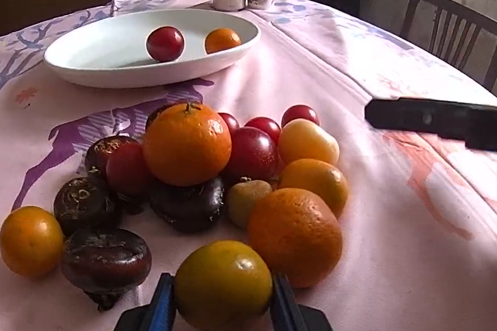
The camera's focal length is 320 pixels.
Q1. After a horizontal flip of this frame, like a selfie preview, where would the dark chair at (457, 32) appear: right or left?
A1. Left.

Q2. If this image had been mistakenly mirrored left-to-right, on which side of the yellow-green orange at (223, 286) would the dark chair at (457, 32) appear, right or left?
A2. Left.

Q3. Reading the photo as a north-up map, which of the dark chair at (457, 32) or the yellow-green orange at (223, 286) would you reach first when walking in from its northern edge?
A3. The dark chair.

